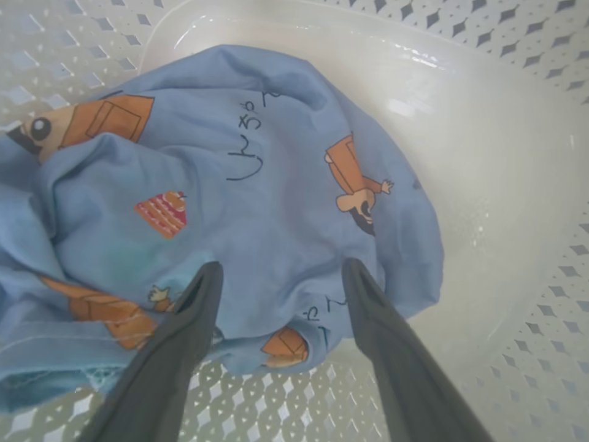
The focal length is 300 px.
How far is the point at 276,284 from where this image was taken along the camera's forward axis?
5.53 inches

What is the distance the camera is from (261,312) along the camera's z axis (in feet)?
0.457

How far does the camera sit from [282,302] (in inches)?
5.55

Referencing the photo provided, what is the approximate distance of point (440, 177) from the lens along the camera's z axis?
0.172 metres

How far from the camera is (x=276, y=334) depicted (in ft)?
0.469
